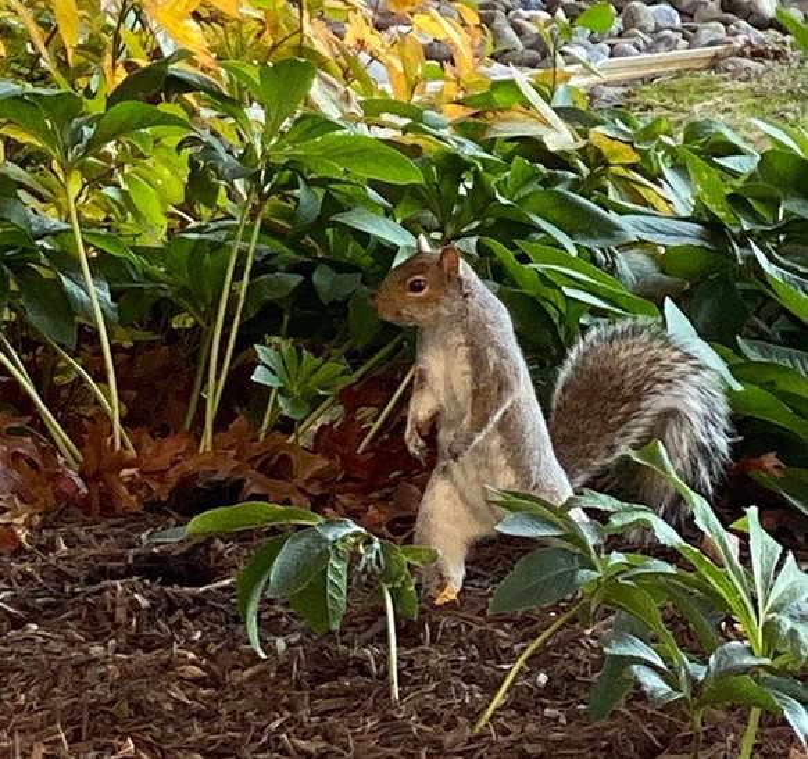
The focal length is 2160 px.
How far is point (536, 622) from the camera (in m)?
1.495
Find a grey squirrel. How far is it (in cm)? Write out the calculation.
Location: (510, 412)
Edge pixels: (415, 382), (726, 446)
Span in pixels = √((726 - 415)² + (446 - 382)²) = 318 px
Physical span ≈ 22.8 cm
Depth = focal length · physical span / span in pixels = 2160 · 22.8 / 318 = 154.9 cm
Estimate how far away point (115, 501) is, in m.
1.678
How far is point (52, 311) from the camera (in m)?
1.707
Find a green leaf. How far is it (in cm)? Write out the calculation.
Location: (247, 518)
Edge pixels: (188, 523), (315, 514)
Span in pixels = √((315 - 188)² + (523 - 514)²) = 127 px
Physical span ≈ 7.8 cm
Depth = focal length · physical span / span in pixels = 2160 · 7.8 / 127 = 132.7 cm
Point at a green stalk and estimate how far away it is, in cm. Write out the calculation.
Location: (97, 314)
Edge pixels: (67, 172), (120, 447)
Span in pixels = √((120 - 67)² + (447 - 172)²) = 280 px
Physical span ≈ 22.0 cm
Depth = focal length · physical span / span in pixels = 2160 · 22.0 / 280 = 169.7 cm
